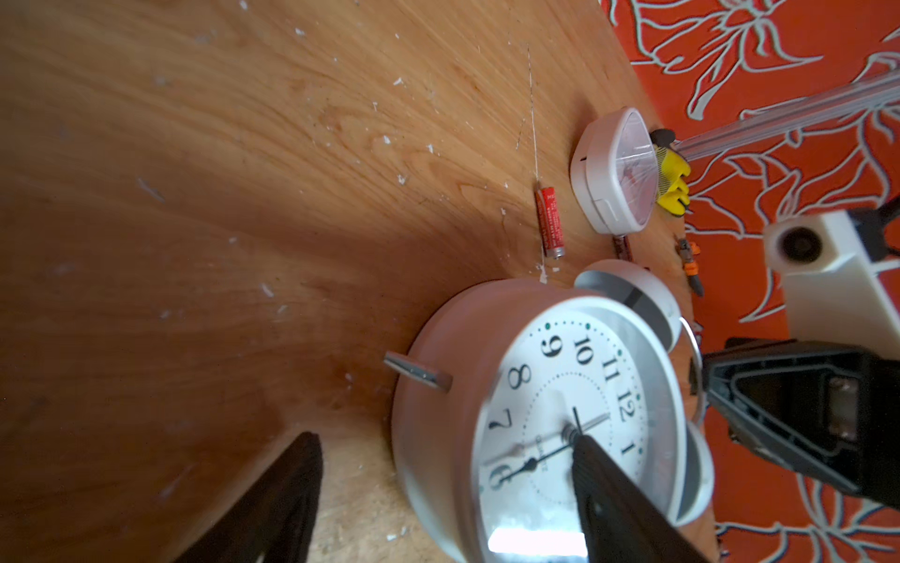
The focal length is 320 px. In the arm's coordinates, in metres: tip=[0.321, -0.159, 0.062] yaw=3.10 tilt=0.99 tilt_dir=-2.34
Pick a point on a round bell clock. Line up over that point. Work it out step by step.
Round bell clock: at (532, 360)
Spot straight below the gripper: (455, 450)
Gap right in the picture ≈ 0.032 m
Gap up in the picture ≈ 0.024 m
Picture right, in the arm's axes = (cos(yaw), sin(yaw)) = (cos(3.10), sin(3.10)) = (-0.999, 0.042)
Picture up, in the arm's axes = (-sin(yaw), cos(yaw)) = (-0.042, -0.999)
Move = gap right × picture right + gap up × picture up = 0.032 × (-0.999, 0.042) + 0.024 × (-0.042, -0.999) = (-0.033, -0.023) m
Goal = tip + move = (0.321, -0.159) + (-0.033, -0.023) = (0.288, -0.182) m
Length of the move = √((-0.033)² + (-0.023)²) = 0.040 m
Lined up before moving (within 0.02 m)? 0.040 ≥ 0.02, so no
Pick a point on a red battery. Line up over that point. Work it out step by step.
Red battery: at (545, 194)
Spot straight below the gripper: (455, 450)
Gap right in the picture ≈ 0.124 m
Gap up in the picture ≈ 0.127 m
Picture right, in the arm's axes = (cos(yaw), sin(yaw)) = (cos(3.10), sin(3.10)) = (-0.999, 0.042)
Picture up, in the arm's axes = (-sin(yaw), cos(yaw)) = (-0.042, -0.999)
Move = gap right × picture right + gap up × picture up = 0.124 × (-0.999, 0.042) + 0.127 × (-0.042, -0.999) = (-0.129, -0.122) m
Goal = tip + move = (0.321, -0.159) + (-0.129, -0.122) = (0.192, -0.281) m
Length of the move = √((-0.129)² + (-0.122)²) = 0.178 m
Lined up before moving (within 0.02 m)? 0.178 ≥ 0.02, so no
